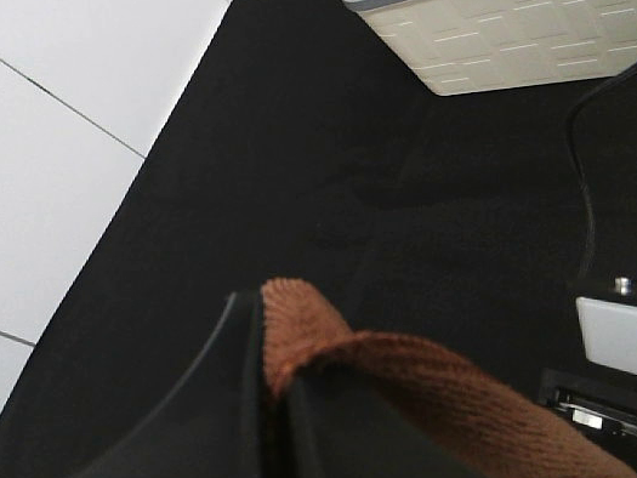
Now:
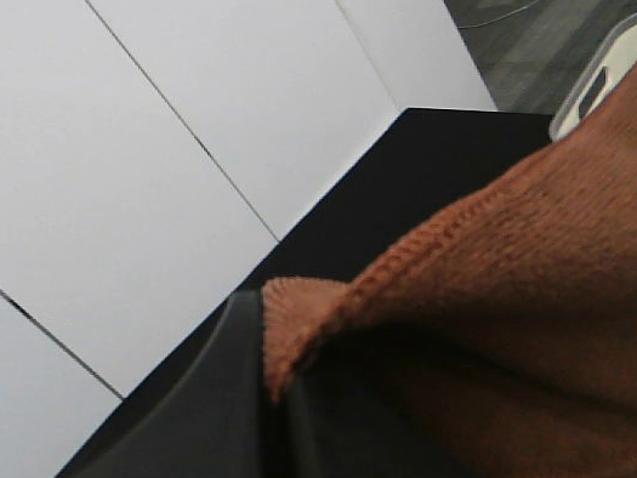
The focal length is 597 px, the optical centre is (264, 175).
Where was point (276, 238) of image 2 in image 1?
[141, 156]
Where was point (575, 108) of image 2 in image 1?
out of view
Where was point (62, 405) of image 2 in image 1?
out of view
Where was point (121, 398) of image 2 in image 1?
[32, 345]
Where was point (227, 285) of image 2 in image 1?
[106, 213]
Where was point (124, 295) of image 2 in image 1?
[4, 251]
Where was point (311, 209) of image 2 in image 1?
[168, 120]
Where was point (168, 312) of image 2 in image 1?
[54, 254]
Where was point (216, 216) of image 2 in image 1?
[74, 151]
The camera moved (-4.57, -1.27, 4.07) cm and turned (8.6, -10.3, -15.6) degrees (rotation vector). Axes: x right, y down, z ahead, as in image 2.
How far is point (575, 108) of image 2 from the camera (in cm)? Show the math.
Match in image 1: out of view, so can't triangulate
Estimated depth ≈ 57.2 cm
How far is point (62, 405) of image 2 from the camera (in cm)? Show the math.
Match in image 1: out of view, so can't triangulate
Estimated depth ≈ 75.9 cm
